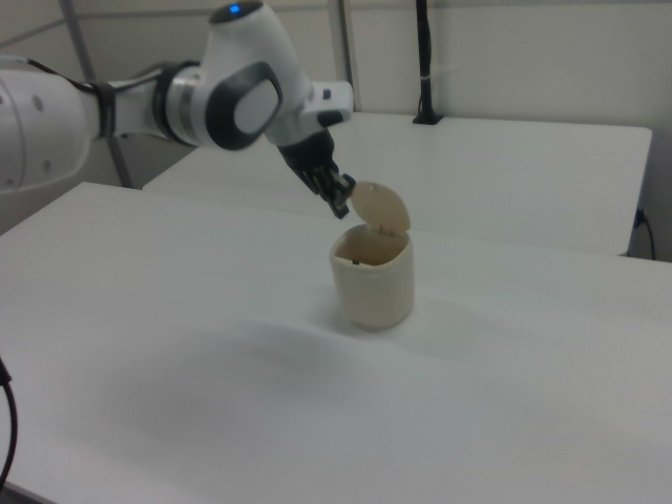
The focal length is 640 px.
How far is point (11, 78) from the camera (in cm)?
54.7
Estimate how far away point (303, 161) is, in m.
0.867
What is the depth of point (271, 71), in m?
0.749
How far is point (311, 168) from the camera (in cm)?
87.7
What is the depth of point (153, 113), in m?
0.770
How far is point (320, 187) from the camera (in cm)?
92.5
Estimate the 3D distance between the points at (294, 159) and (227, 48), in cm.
19.1
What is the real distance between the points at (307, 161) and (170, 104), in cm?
20.2
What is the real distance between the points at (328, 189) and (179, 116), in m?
0.268
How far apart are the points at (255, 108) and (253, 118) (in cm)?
1.1
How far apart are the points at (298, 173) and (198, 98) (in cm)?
27.4
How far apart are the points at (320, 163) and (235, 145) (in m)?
0.164
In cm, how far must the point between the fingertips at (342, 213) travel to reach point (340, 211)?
2.3
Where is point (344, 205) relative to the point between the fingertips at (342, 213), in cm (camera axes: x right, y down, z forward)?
0.3, -1.1, -2.5
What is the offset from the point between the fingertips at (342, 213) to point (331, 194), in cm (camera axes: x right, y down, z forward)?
-1.8, -2.5, -5.5
